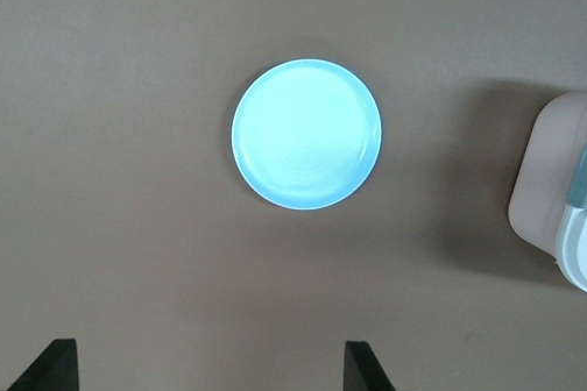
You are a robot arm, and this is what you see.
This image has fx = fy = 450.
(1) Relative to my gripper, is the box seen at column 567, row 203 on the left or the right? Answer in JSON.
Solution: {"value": "right"}
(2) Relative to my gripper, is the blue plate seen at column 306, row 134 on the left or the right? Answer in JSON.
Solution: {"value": "right"}
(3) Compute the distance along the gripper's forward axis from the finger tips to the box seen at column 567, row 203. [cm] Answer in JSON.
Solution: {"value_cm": 29.0}
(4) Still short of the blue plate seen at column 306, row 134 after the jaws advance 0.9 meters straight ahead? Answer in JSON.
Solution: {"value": false}
